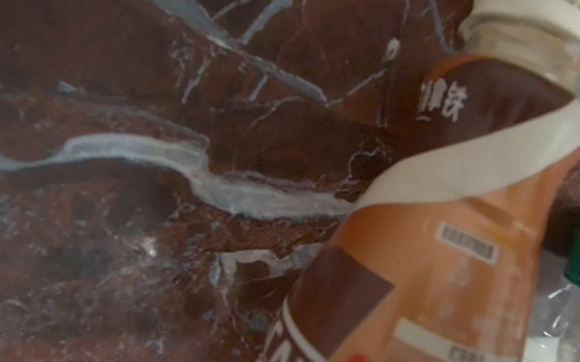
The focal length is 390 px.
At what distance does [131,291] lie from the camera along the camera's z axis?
115 millimetres

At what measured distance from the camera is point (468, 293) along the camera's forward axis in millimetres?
67

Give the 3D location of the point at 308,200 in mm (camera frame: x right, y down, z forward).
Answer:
(6, 5, 110)

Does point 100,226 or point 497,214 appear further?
point 100,226

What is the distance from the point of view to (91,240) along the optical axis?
0.110 m

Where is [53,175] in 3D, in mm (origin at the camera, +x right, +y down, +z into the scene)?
(-55, -1, 105)

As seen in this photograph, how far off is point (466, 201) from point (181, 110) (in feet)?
0.229

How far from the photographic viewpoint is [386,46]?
9.8 centimetres

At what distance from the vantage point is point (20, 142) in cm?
10.2

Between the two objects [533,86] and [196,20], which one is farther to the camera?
[196,20]

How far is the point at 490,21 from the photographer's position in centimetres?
7.7

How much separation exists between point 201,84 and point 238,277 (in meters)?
0.050

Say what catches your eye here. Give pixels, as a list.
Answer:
- brown bottle (433,298)

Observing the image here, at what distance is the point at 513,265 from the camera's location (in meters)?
0.068

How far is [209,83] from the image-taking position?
0.327 ft

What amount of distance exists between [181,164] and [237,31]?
34 mm

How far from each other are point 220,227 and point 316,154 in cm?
3.2
